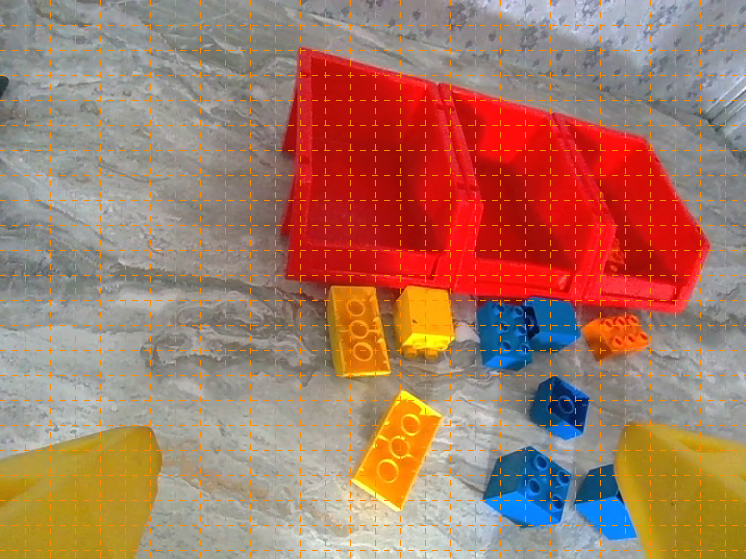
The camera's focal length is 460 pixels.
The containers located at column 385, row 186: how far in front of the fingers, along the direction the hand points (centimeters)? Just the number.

34

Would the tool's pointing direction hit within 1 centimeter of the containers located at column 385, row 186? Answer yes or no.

no

